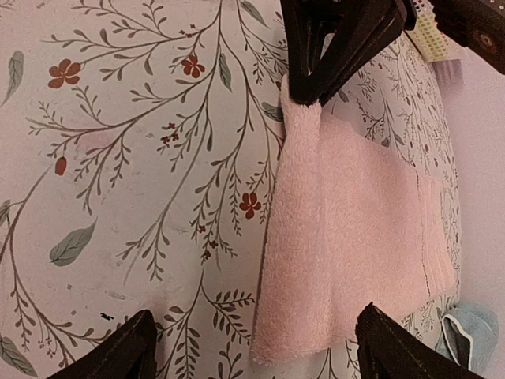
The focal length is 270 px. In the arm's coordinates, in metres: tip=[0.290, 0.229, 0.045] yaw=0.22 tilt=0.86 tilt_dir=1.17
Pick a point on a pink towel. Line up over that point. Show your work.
Pink towel: pixel (355, 237)
Going straight down, the gripper lands at: (213, 307)
Offset right in the image ≈ 0.108 m
Offset up in the image ≈ 0.034 m
Image right, in the arm's axes = (cos(yaw), sin(yaw)) = (cos(0.22), sin(0.22)) = (0.976, 0.218)
Image up, in the arm's axes = (-sin(yaw), cos(yaw)) = (-0.218, 0.976)
Move = offset right × image right + offset up × image up = 0.108 × (0.976, 0.218) + 0.034 × (-0.218, 0.976) = (0.098, 0.057) m
Target = tip + move = (0.290, 0.229) + (0.098, 0.057) = (0.388, 0.286) m
Distance to move = √(0.098² + 0.057²) = 0.113 m
Lined up to begin with (within 0.02 m)? 0.113 ≥ 0.02, so no
